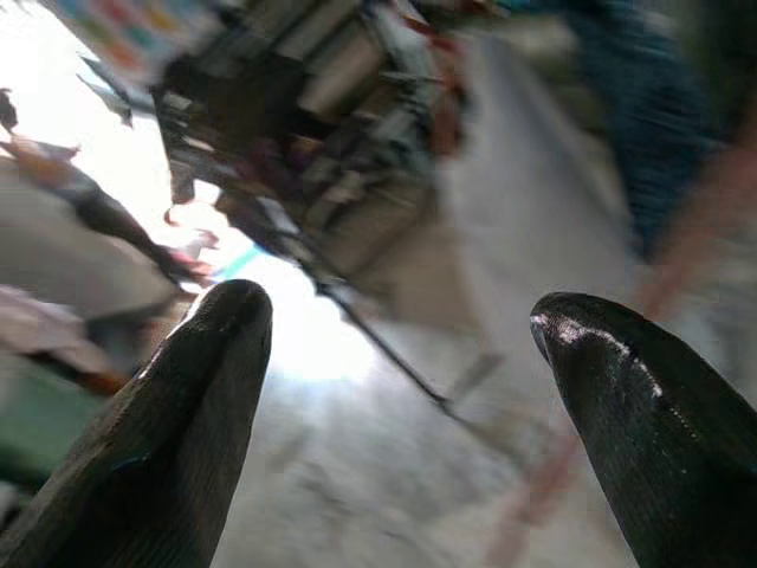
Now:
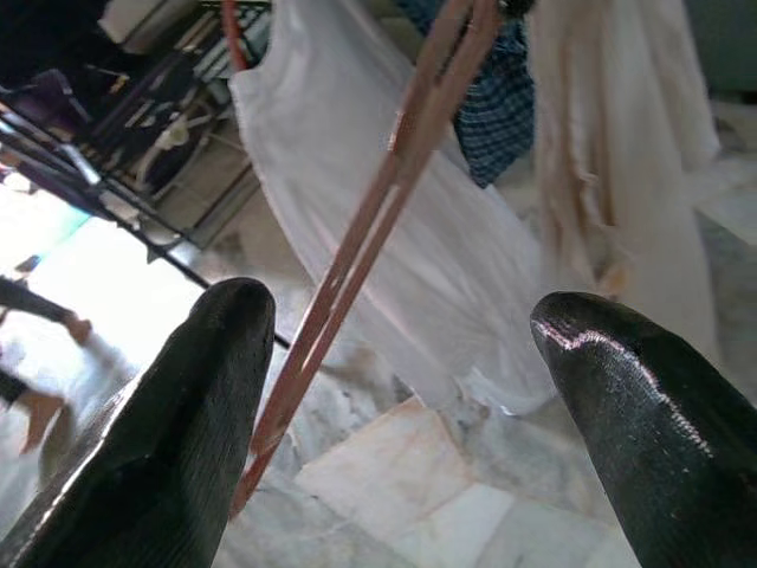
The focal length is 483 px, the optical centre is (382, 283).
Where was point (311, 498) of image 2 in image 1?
[443, 556]
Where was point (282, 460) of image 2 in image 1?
[419, 512]
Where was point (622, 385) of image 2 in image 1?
on the gripper
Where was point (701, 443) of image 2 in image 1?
on the gripper
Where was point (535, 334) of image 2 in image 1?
on the gripper
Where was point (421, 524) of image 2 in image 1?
out of view
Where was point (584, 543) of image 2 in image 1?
out of view
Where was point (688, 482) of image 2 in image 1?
on the gripper
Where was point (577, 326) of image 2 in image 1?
on the gripper
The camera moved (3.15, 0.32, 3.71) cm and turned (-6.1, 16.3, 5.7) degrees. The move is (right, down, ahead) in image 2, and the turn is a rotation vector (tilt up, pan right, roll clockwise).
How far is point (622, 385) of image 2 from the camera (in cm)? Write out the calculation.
In image 1: it moves with the camera, so can't triangulate
Depth ≈ 7.2 cm
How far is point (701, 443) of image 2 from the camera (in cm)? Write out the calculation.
In image 1: it moves with the camera, so can't triangulate
Depth ≈ 5.8 cm
